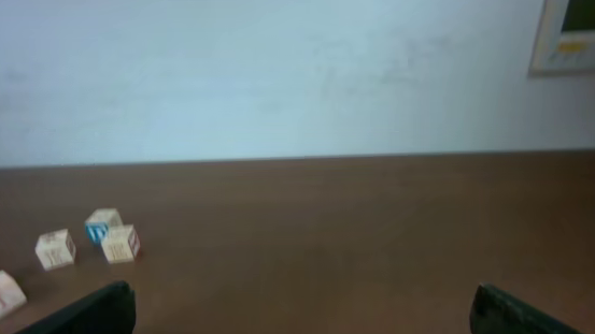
Operator: the depth at the spot at pixel (522,86)?
[a] 35.4 centimeters
[b] 146.4 centimeters
[c] 91.3 centimeters
[d] 56.9 centimeters
Robot: d
Operator: For this image, determine the depth of the spot at pixel (114,67).
[a] 88.7 centimeters
[b] 60.7 centimeters
Robot: b
Operator: I'd like the distance from the camera to the spot at pixel (301,10).
[a] 54.2 centimeters
[b] 29.5 centimeters
Robot: a
